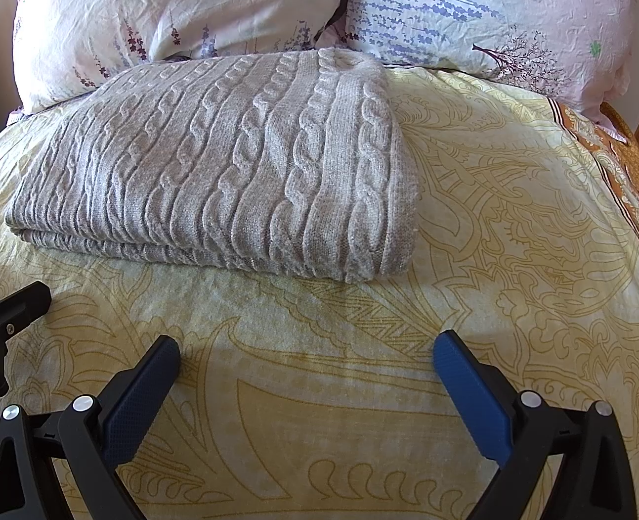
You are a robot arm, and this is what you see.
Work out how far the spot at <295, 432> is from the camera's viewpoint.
9.1 centimeters
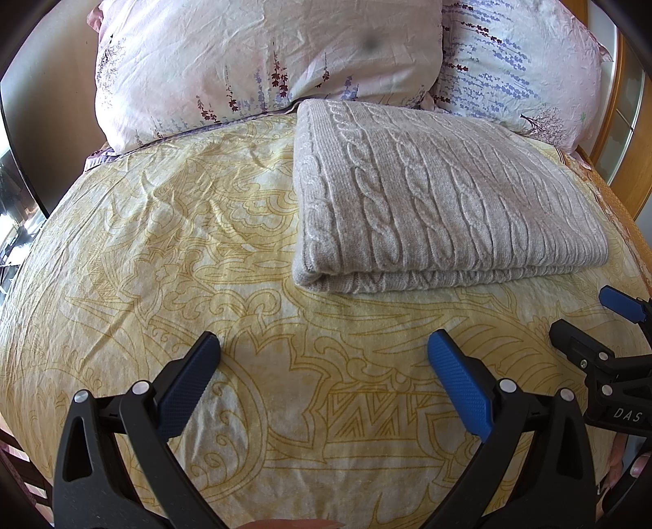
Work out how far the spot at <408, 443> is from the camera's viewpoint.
8.1 centimeters
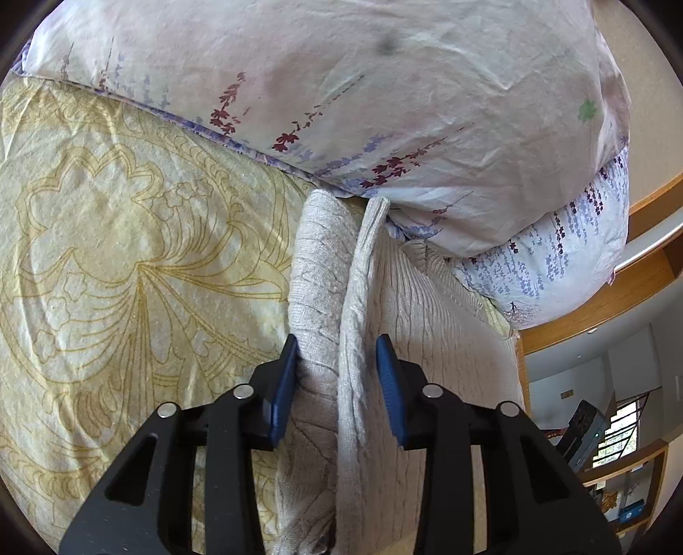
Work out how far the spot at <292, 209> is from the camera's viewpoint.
15.8 centimeters
